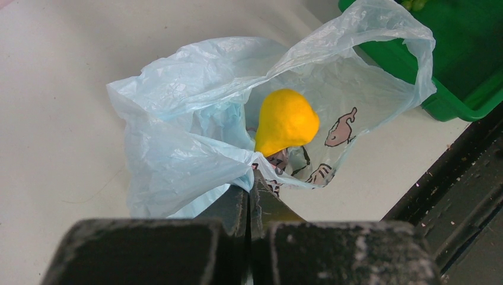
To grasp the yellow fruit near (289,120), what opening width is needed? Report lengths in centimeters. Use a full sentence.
The true width of the yellow fruit near (289,120) is 6.8 cm.
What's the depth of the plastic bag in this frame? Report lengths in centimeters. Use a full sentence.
In camera coordinates, the plastic bag has a depth of 21.4 cm.
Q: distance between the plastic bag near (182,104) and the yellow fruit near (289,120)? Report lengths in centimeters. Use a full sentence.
Measured in 3D, the distance from the plastic bag near (182,104) to the yellow fruit near (289,120) is 12.1 cm.
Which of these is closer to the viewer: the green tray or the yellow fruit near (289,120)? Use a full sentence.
Of the green tray and the yellow fruit near (289,120), the shallower in depth is the yellow fruit.
